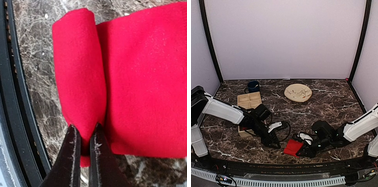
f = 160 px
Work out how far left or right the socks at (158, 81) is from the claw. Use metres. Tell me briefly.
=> I'd say 0.035 m to the right.
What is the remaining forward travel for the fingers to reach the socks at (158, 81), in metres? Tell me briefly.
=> Something like 0.008 m.
